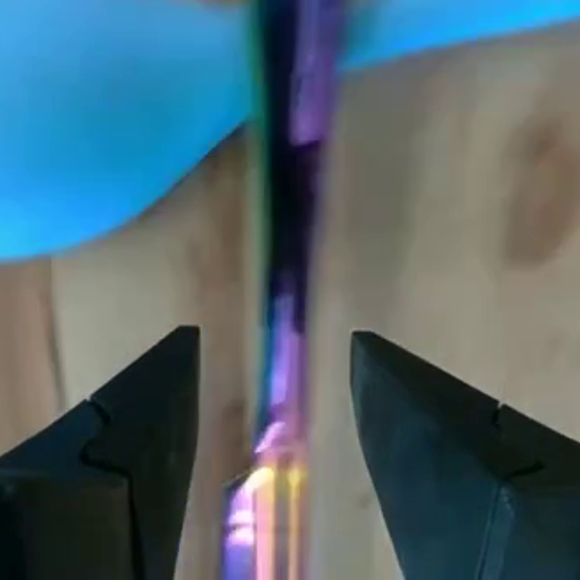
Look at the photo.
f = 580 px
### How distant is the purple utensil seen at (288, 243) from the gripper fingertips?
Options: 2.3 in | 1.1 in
1.1 in

